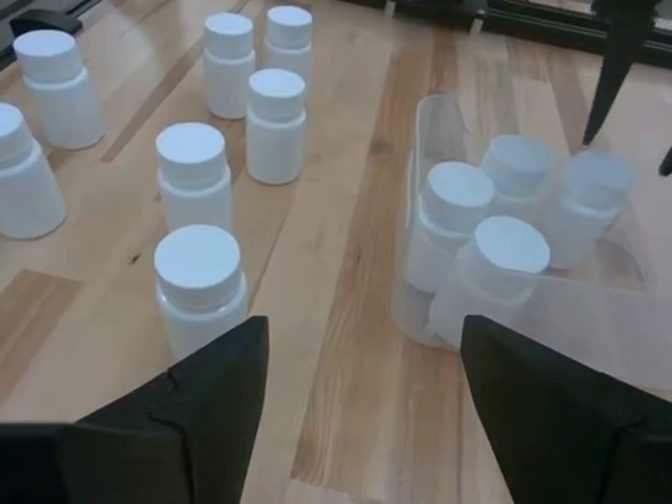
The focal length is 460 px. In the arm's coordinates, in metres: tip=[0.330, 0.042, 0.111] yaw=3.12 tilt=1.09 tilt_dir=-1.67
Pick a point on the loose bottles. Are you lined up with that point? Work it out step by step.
Loose bottles: at (196, 280)
Going straight down, the gripper lands at: (304, 485)
Offset right in the picture ≈ -0.052 m
Offset up in the picture ≈ 0.055 m
Picture right, in the arm's axes = (cos(yaw), sin(yaw)) = (cos(3.12), sin(3.12)) = (-1.000, 0.022)
Picture up, in the arm's axes = (-sin(yaw), cos(yaw)) = (-0.022, -1.000)
Move = offset right × picture right + offset up × picture up = -0.052 × (-1.000, 0.022) + 0.055 × (-0.022, -1.000) = (0.051, -0.056) m
Target = tip + move = (0.330, 0.042) + (0.051, -0.056) = (0.381, -0.014) m
Length of the move = √(0.051² + (-0.056)²) = 0.076 m
Lined up (within 0.02 m)? 0.076 ≥ 0.02, so no
